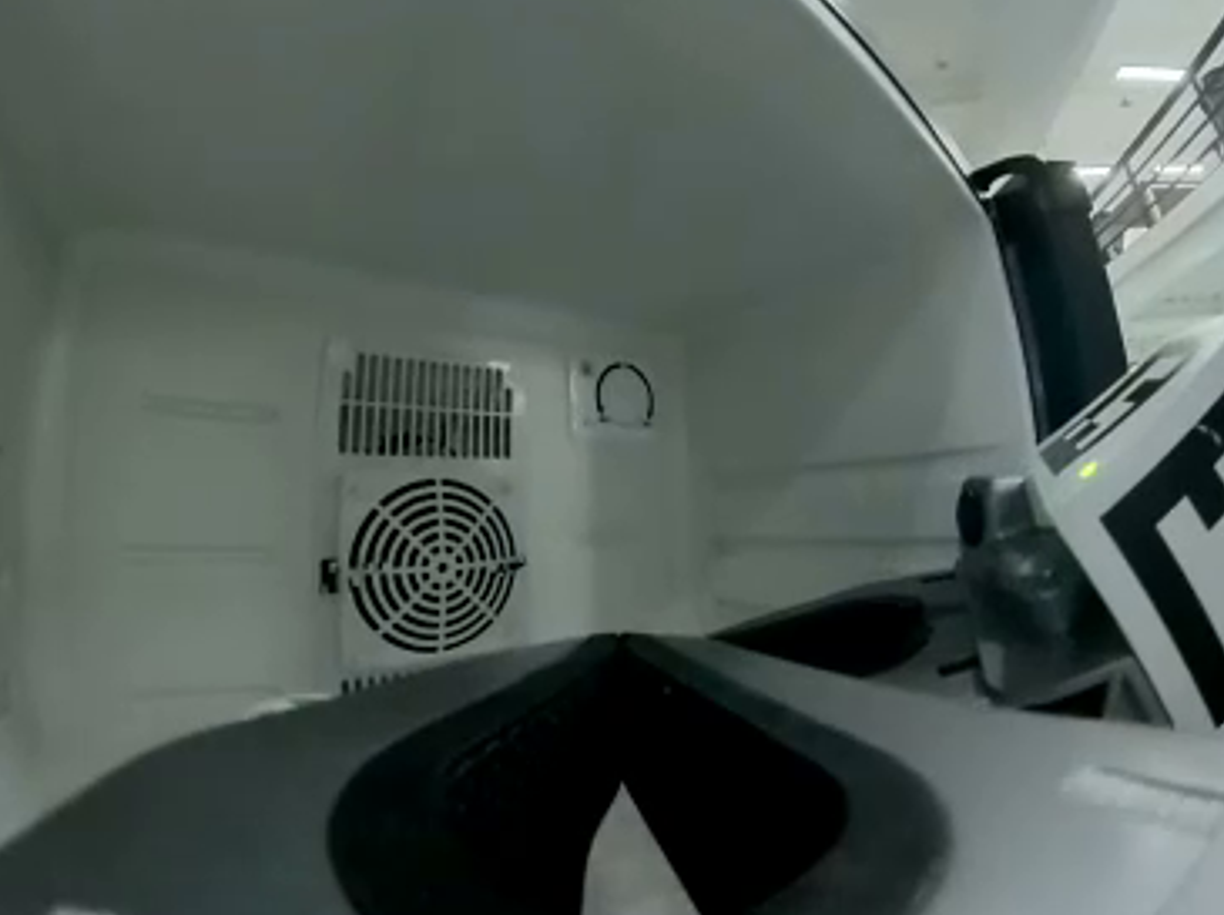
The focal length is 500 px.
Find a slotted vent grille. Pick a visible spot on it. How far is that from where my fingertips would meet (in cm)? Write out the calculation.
Where the fingertips would meet: at (652, 617), depth ≈ 11.0 cm
Slotted vent grille: at (400, 403), depth ≈ 22.9 cm
Forward = object depth − fingertip depth = 22.9 − 11.0 = 11.9 cm
Right of the fingertips ≈ -11.1 cm
Down from the fingertips ≈ -4.5 cm
Distance = √(forward² + right² + down²) = √(11.9² + (-11.1)² + (-4.5)²) = 16.9 cm
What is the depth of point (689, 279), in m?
0.260
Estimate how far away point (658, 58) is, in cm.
12.1
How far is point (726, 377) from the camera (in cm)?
32.3
